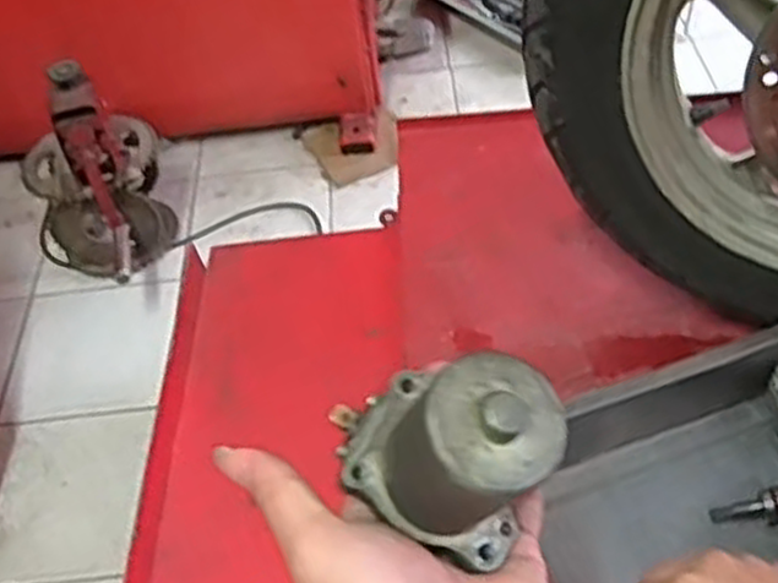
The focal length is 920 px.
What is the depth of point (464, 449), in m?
0.303
